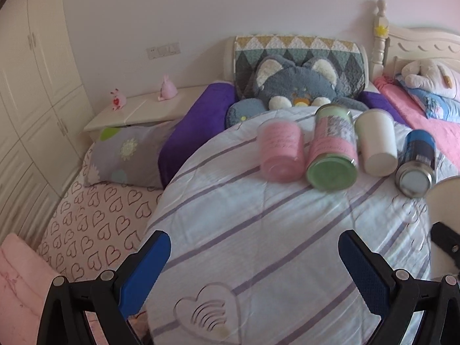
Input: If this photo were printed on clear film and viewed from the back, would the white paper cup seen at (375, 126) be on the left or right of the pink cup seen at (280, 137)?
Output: Left.
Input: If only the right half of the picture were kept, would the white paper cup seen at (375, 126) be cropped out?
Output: No.
